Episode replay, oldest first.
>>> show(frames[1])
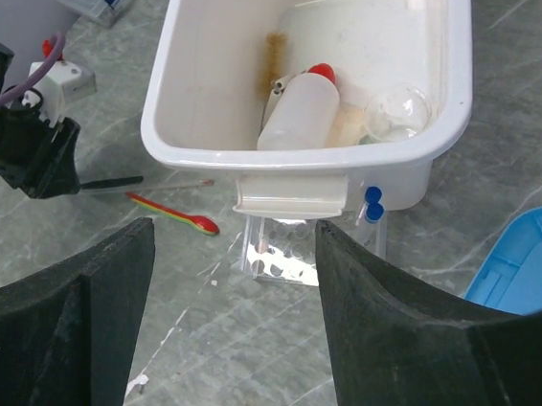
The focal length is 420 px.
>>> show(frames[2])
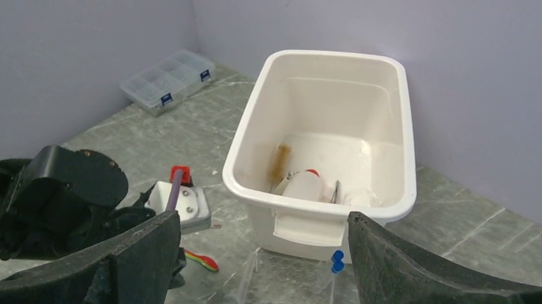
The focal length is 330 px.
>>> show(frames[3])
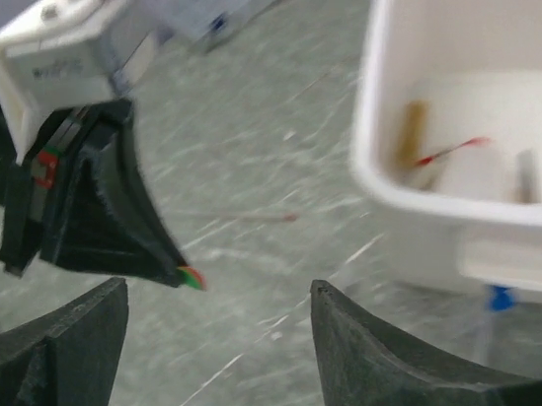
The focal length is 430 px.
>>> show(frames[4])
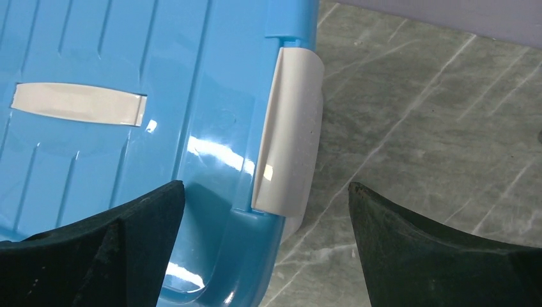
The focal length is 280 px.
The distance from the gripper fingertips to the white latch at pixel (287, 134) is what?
3.4 cm.
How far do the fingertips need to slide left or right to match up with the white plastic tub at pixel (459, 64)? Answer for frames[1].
13.0 cm right.
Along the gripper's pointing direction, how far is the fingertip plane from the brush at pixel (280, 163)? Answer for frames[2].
31.8 cm.
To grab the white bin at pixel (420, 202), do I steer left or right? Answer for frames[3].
Right.
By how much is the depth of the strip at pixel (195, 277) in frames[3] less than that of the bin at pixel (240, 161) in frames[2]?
15.5 cm.
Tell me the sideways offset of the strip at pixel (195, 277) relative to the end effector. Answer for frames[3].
1.9 cm left.
